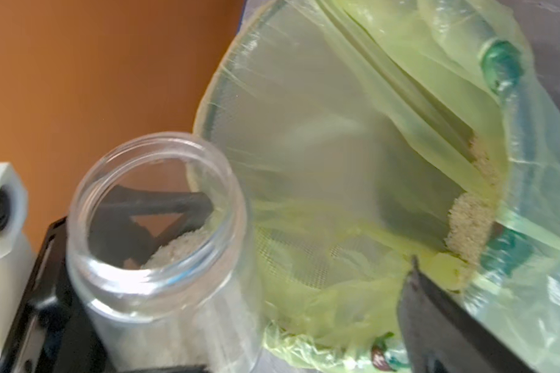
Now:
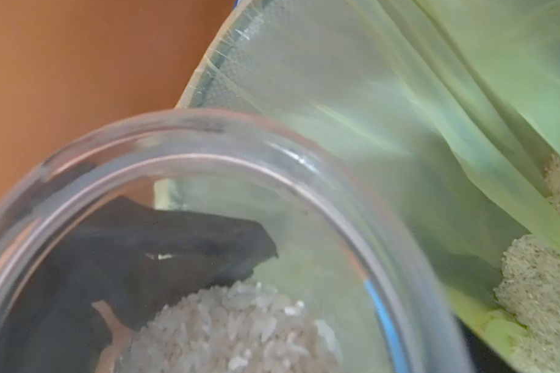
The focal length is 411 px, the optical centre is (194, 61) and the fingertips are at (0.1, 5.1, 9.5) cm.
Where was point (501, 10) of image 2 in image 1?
[392, 19]
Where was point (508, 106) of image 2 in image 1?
[424, 88]
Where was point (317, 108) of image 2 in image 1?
[300, 97]
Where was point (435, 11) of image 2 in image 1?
[364, 25]
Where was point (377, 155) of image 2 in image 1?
[346, 132]
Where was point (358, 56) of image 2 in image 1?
[325, 59]
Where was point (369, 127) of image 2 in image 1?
[337, 111]
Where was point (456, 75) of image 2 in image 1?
[390, 69]
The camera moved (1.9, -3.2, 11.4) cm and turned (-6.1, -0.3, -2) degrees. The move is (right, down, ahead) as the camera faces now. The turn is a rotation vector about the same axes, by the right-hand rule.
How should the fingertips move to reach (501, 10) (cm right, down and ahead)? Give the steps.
Match in image 1: (392, 19)
Lens distortion: small
With the camera's turn undone = (392, 19) rotated by (6.1, 0.3, 2) degrees = (400, -19)
Shift in x = 400 - 501 = -101 px
Pixels from centre = 400 - 194 = 206 px
Depth = (focal length * move right - pixels from centre * move ahead) / shift = (411 * 1.9 - 206 * 11.4) / (-101) = (780.9 - 2348.4) / (-101) = -1567.5 / (-101) = 15.5 cm
Right of the camera = (x - centre x) * depth / focal length = (501 - 194) * 15.5 / 411 = 11.6 cm
Down from the camera = (y - centre y) * depth / focal length = (10 - 61) * 15.5 / 411 = -1.9 cm
Offset = (right, down, depth) - fingertips = (11.6, -1.9, 15.5) - (0.1, 5.1, 9.5) = (11.5, -7.0, 6.0) cm
Would the fingertips close on that exact spot? no
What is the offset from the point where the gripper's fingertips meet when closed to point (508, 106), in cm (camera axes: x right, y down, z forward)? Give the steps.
Match in image 1: (424, 88)
Lens distortion: small
With the camera's turn undone = (424, 88) rotated by (6.1, 0.3, 2) degrees = (426, 52)
Shift in x = 426 - 508 = -82 px
Pixels from centre = 426 - 194 = 232 px
Depth = (focal length * move right - pixels from centre * move ahead) / shift = (411 * 1.9 - 232 * 11.4) / (-82) = (780.9 - 2644.8) / (-82) = -1863.9 / (-82) = 22.7 cm
Right of the camera = (x - centre x) * depth / focal length = (508 - 194) * 22.7 / 411 = 17.3 cm
Down from the camera = (y - centre y) * depth / focal length = (106 - 61) * 22.7 / 411 = 2.5 cm
Offset = (right, down, depth) - fingertips = (17.3, 2.5, 22.7) - (0.1, 5.1, 9.5) = (17.2, -2.6, 13.2) cm
Would the fingertips close on that exact spot? no
